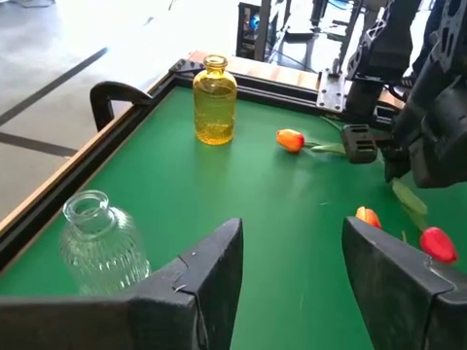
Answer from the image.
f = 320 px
How far back from the lens is the leaf at pixel (411, 200) in cm? Return JSON.
=> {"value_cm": 44.8}
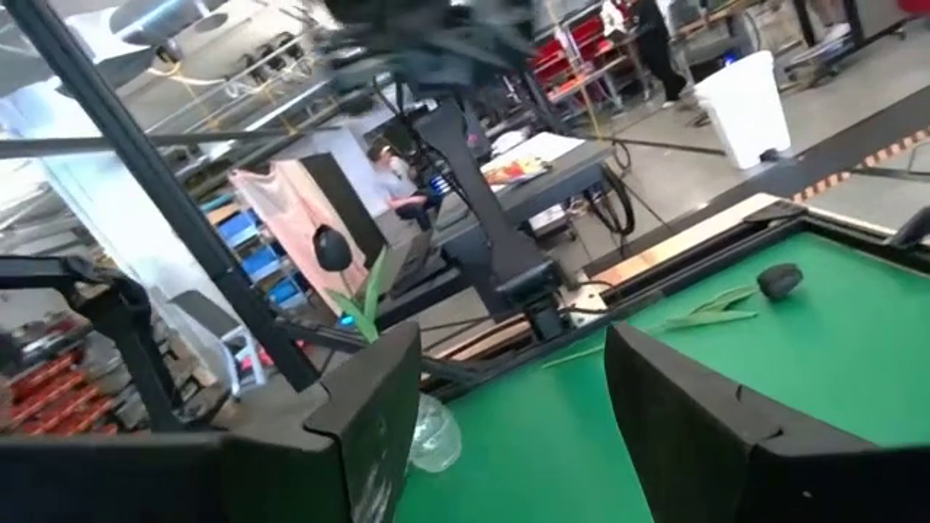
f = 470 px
How far back from the lens is the broad green leaf at pixel (372, 289) in cm? Return JSON.
=> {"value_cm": 49.1}
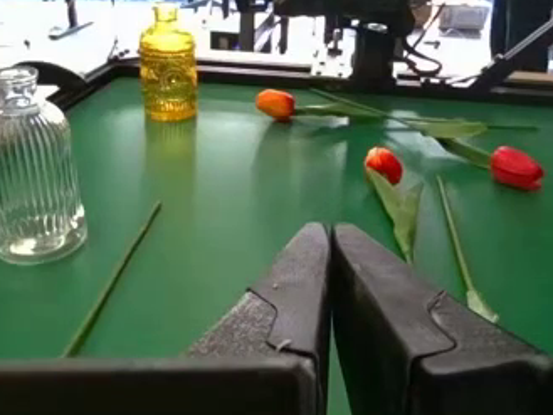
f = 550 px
How far back from the lens is the stem at pixel (76, 343) in cm? Return JSON.
=> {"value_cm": 30.7}
